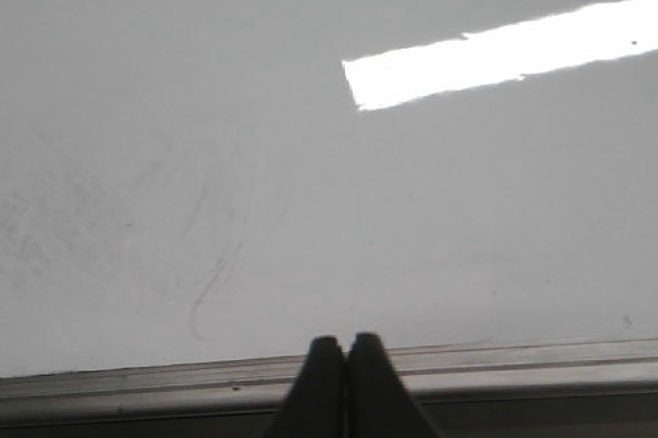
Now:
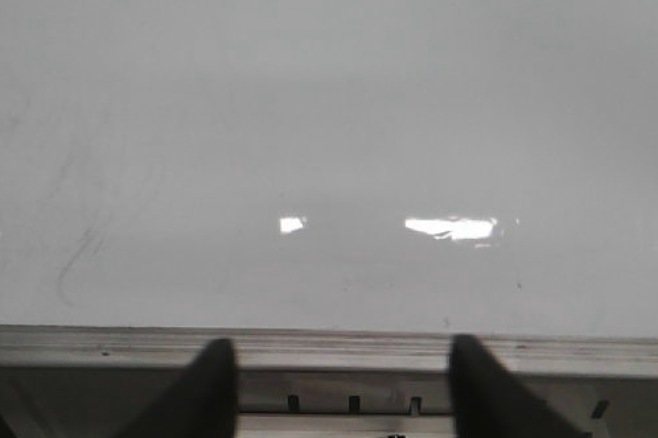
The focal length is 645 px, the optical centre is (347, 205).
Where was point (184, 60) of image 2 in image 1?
[306, 86]
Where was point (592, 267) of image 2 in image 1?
out of view
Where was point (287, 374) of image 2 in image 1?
[437, 401]
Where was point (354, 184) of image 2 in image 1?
[489, 175]
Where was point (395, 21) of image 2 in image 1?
[510, 12]
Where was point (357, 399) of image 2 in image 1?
out of view
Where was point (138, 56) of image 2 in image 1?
[264, 90]
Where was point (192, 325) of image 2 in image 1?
hidden
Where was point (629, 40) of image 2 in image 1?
out of view
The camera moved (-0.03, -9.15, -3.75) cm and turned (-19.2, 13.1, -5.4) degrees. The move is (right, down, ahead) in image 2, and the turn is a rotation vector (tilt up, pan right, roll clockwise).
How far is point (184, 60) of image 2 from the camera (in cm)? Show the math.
Match in image 1: (306, 86)
Lens distortion: small
Corrected for the turn = (306, 86) rotated by (19.2, -13.1, 5.4) degrees = (161, -186)
Shift in y = -186 - 60 = -246 px
Pixels from centre = -186 - 205 = -391 px
Depth = (focal length * move down - pixels from centre * move ahead) / shift = (645 * (-9.15) - (-391) * (-3.75)) / (-246) = (-5901.75 - 1466.25) / (-246) = -7368 / (-246) = 30.0 cm
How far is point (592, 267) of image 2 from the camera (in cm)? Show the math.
Match in image 1: out of view, so can't triangulate
Depth by eye ~ 30.2 cm
